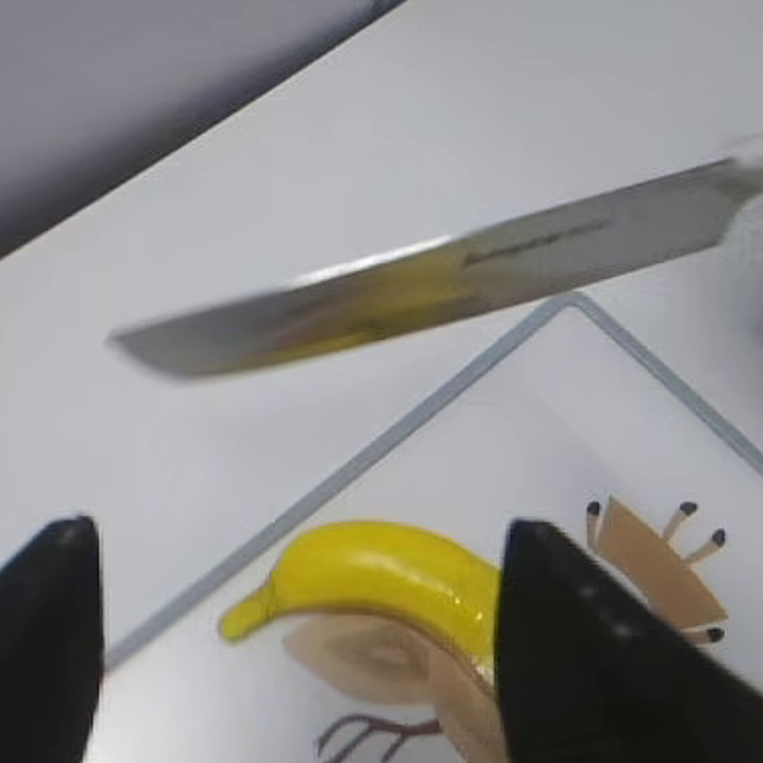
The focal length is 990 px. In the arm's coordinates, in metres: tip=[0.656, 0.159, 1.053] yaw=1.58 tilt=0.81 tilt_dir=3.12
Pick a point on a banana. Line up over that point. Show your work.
Banana: at (399, 571)
Going straight down, the gripper lands at: (260, 746)
Error right in the picture ~ 0.050 m
Error up in the picture ~ 0.058 m
Picture right, in the arm's axes = (cos(yaw), sin(yaw)) = (cos(1.58), sin(1.58)) = (-0.009, 1.000)
Picture up, in the arm's axes = (-sin(yaw), cos(yaw)) = (-1.000, -0.009)
Move = error right * picture right + error up * picture up = 0.050 * (-0.009, 1.000) + 0.058 * (-1.000, -0.009) = (-0.058, 0.049) m
Goal = tip + move = (0.656, 0.159) + (-0.058, 0.049) = (0.598, 0.208) m
Distance to move = sqrt((-0.058)**2 + 0.049**2) = 0.076 m
Lined up before moving (within 0.02 m)? 0.076 >= 0.02, so no
